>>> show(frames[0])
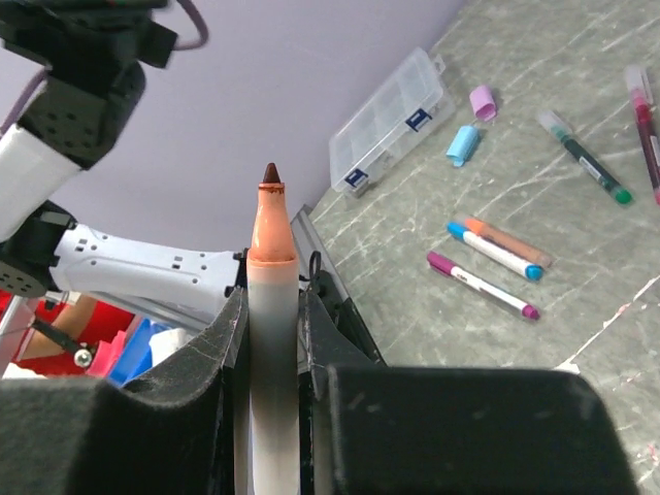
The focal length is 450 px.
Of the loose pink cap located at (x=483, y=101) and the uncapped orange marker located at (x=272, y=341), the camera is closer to the uncapped orange marker.
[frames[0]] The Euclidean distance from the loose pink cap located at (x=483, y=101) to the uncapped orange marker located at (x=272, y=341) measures 48 cm.
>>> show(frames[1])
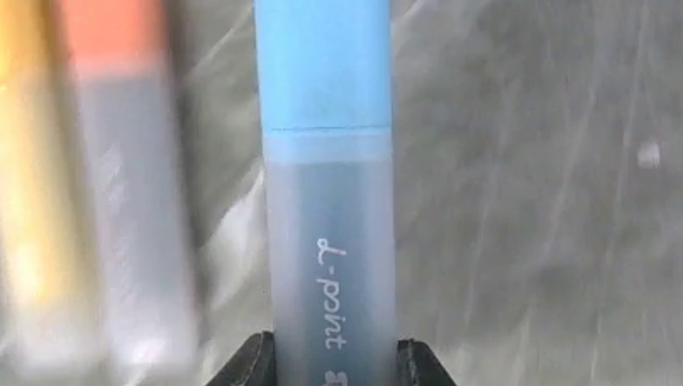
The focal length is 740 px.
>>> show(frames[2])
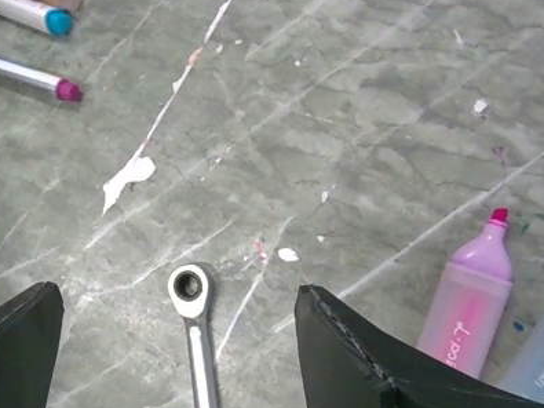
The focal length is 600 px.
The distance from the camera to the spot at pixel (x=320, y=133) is 26 cm.
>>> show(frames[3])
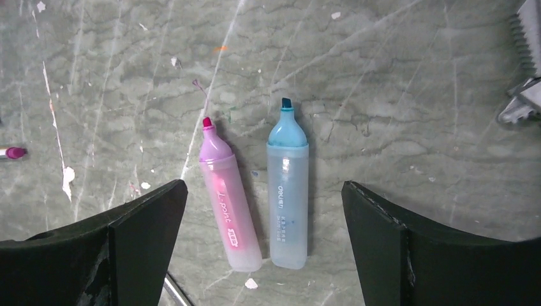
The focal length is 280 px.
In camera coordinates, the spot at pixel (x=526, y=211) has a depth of 13 cm.
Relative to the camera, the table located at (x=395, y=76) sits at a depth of 13 cm.
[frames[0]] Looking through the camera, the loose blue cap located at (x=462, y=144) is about 51 cm away.
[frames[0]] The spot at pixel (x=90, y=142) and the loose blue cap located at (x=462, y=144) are 38 cm apart.
